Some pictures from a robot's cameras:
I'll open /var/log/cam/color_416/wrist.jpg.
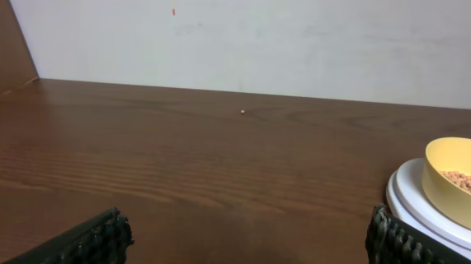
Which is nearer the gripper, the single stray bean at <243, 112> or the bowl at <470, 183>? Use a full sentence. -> Measured against the bowl at <470, 183> and the single stray bean at <243, 112>, the gripper tips sit closer to the bowl.
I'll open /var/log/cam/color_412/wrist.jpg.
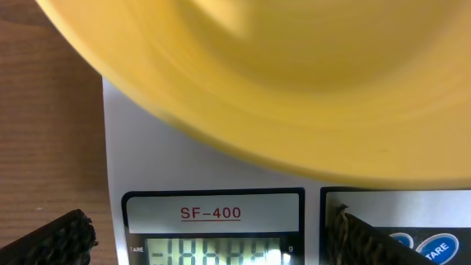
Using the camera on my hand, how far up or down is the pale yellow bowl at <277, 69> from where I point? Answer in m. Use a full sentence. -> In the wrist camera image, the vertical offset of the pale yellow bowl at <277, 69> from the gripper's pointing line is 0.055 m up.
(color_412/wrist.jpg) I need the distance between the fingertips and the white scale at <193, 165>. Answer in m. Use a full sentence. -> The gap from the gripper tips to the white scale at <193, 165> is around 0.024 m.
